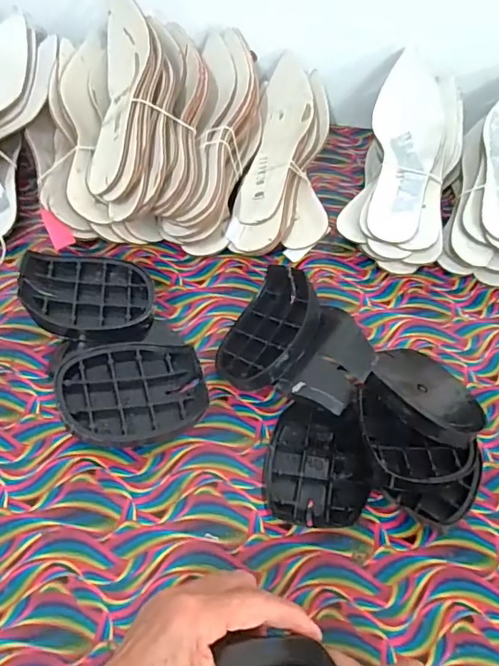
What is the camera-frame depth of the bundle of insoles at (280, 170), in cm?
60.4
